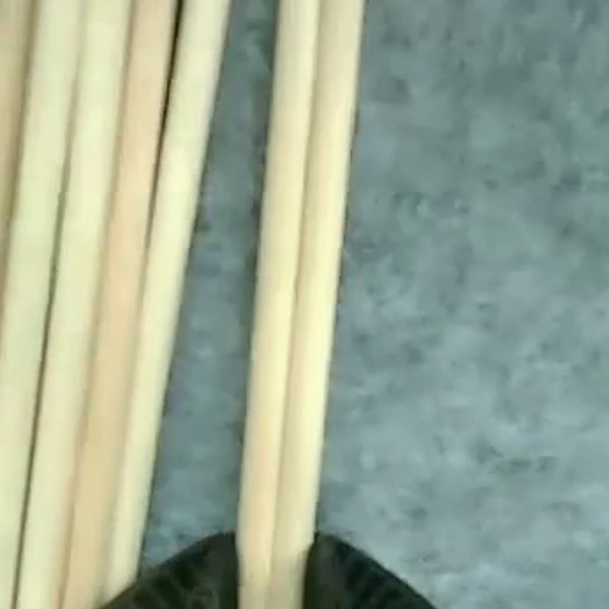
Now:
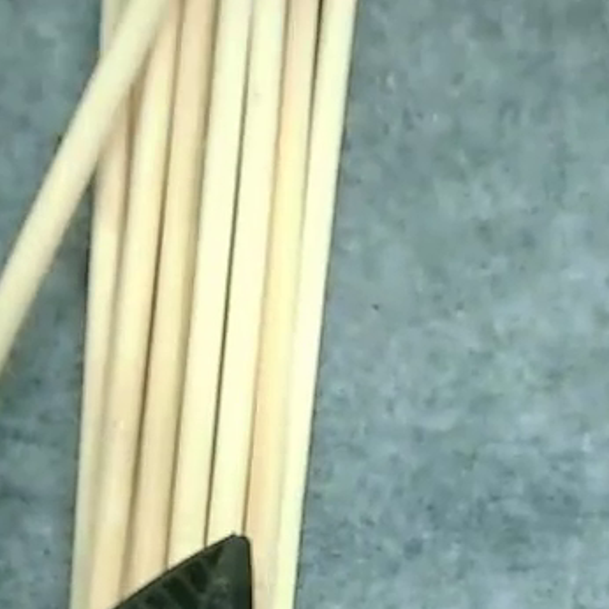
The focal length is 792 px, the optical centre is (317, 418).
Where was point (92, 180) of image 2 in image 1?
out of view
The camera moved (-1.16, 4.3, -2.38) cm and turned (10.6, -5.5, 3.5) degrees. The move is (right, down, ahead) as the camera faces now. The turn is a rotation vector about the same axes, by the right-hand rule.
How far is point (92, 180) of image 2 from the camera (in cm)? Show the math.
In image 1: out of view, so can't triangulate
Depth ≈ 14.1 cm
